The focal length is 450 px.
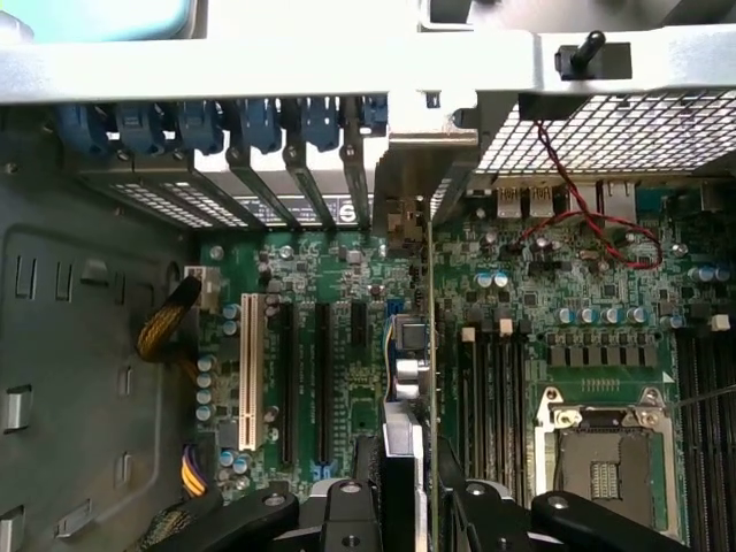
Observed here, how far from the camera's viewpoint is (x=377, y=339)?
26.2 centimetres

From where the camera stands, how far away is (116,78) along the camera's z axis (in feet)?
0.394

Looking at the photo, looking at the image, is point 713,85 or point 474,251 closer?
point 713,85

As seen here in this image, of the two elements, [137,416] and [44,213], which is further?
[137,416]

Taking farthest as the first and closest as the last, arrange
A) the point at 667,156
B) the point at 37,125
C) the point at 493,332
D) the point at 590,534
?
the point at 493,332 → the point at 667,156 → the point at 37,125 → the point at 590,534

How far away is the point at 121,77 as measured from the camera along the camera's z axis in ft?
0.394

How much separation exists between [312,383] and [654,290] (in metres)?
0.205

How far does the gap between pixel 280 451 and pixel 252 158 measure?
17.0 centimetres

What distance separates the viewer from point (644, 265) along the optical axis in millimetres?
260

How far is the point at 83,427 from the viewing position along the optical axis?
17.7 centimetres

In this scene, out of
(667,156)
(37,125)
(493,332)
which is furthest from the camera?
(493,332)

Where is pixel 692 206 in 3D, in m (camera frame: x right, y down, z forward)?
(0.180, -0.041, 0.247)

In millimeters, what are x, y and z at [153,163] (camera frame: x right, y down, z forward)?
(-77, -42, 161)

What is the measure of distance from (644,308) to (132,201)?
275mm

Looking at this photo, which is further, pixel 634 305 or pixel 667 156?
pixel 634 305

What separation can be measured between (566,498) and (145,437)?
0.665 ft

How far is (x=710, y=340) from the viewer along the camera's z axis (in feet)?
0.824

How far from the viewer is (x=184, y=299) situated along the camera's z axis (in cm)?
20.7

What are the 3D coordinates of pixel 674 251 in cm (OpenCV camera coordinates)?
(17.9, -1.7, 26.0)

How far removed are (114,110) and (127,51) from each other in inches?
1.61

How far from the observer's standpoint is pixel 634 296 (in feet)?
0.852

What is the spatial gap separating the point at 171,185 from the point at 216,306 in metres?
0.101

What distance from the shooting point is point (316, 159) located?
16.4cm
